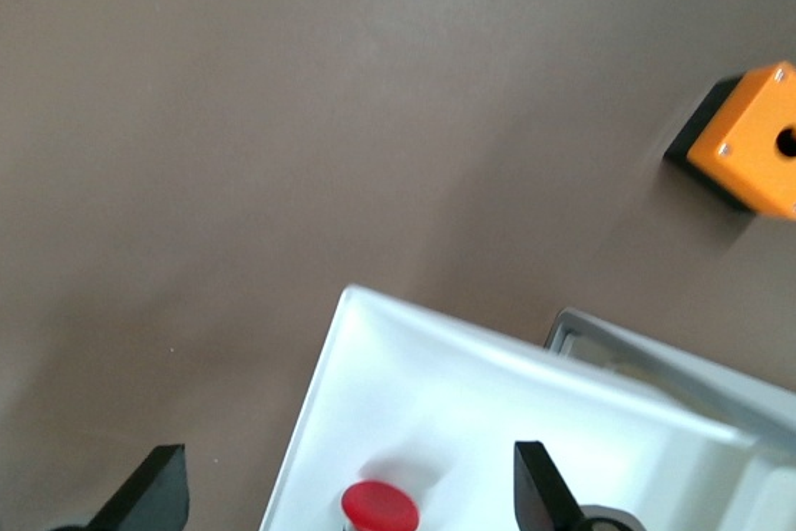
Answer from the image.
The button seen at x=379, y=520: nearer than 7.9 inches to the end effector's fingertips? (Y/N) Y
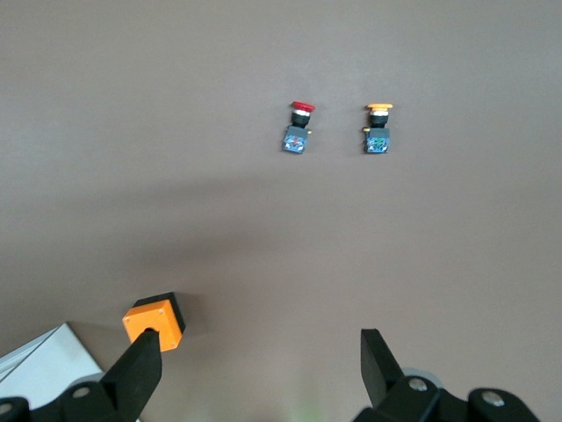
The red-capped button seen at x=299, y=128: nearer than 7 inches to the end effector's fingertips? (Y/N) N
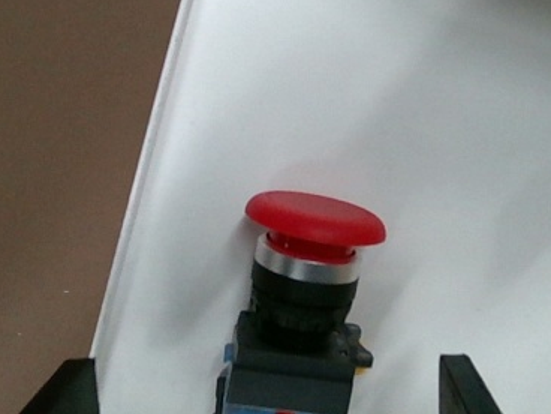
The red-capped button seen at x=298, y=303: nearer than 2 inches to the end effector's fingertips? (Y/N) Y
